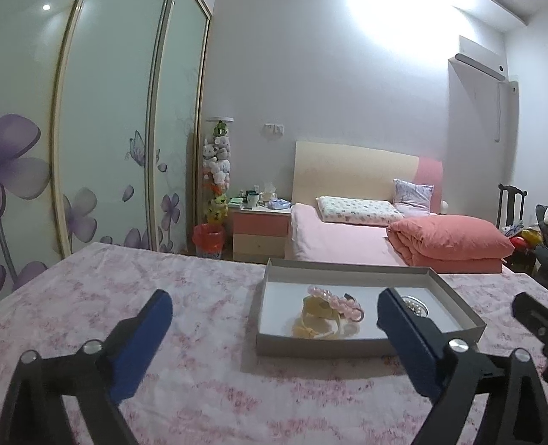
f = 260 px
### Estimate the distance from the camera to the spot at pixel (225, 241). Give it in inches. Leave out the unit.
86.4

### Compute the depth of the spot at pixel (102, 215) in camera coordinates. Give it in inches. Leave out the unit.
40.7

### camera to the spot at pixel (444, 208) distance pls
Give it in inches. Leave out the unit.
86.1

